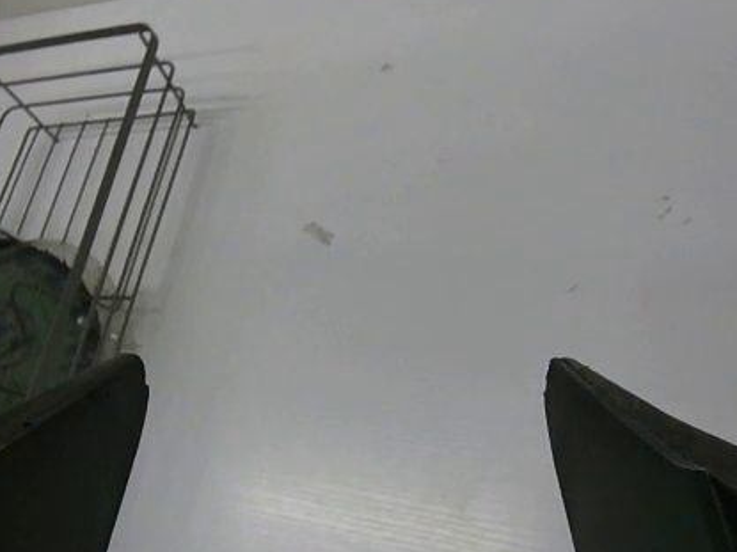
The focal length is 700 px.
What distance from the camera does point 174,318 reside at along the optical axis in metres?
0.580

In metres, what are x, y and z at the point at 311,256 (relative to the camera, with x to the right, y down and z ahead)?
(-0.046, -0.015, 0.560)

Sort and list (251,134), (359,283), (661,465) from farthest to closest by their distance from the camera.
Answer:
(251,134), (359,283), (661,465)

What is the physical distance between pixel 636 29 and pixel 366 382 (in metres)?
0.346

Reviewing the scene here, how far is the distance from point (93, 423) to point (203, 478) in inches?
16.20

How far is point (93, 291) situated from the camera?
61.8cm

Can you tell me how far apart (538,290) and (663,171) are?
122 millimetres

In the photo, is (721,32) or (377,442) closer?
(377,442)

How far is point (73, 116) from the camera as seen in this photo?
0.742 metres

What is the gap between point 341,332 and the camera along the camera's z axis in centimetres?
52.0

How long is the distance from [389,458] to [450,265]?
146mm

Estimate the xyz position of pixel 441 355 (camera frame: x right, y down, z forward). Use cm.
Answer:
(5.1, 5.6, 48.5)

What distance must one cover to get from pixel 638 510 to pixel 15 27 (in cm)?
96.4

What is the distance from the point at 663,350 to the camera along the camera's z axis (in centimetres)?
43.5

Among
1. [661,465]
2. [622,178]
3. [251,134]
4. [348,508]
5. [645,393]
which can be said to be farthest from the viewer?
[251,134]

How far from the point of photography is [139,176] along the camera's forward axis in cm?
66.5

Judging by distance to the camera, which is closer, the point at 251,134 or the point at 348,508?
the point at 348,508

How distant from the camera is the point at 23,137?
0.753 m

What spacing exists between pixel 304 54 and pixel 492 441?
0.408 metres

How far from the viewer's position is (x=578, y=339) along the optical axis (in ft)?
1.498

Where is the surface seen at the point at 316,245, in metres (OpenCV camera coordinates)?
(-0.041, -0.024, 0.562)

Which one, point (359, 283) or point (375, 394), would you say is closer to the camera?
point (375, 394)

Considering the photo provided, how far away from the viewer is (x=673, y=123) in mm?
500
